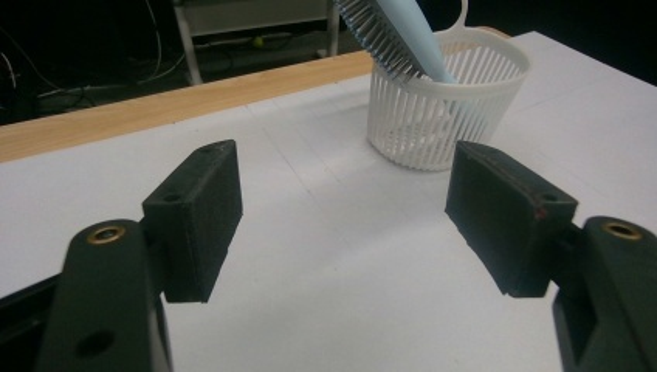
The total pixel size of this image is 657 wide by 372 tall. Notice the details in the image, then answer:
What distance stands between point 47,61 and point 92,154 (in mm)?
1534

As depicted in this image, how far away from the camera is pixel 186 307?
21.6 centimetres

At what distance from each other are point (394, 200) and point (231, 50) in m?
1.896

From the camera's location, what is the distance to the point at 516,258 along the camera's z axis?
0.081 m

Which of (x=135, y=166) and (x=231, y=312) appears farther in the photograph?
(x=135, y=166)

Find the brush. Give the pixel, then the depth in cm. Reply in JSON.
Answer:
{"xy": [394, 30], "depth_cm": 21.5}

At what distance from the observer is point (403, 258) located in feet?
0.829

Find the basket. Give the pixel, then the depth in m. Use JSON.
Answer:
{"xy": [434, 117], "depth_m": 0.269}

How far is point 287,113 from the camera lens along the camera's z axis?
14.67 inches

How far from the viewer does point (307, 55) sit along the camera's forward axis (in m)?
1.928

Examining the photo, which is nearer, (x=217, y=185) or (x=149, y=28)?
(x=217, y=185)

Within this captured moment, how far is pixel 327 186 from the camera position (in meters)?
0.299

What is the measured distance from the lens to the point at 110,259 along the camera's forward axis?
2.52 inches

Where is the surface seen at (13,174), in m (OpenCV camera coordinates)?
(-0.271, -0.010, 0.286)

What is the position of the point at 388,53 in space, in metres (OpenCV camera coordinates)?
(0.041, -0.091, 0.230)

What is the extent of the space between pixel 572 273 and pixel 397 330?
0.161 meters

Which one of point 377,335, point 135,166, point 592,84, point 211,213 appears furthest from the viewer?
point 592,84

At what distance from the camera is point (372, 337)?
8.29 inches

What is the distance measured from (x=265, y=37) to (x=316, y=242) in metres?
2.042
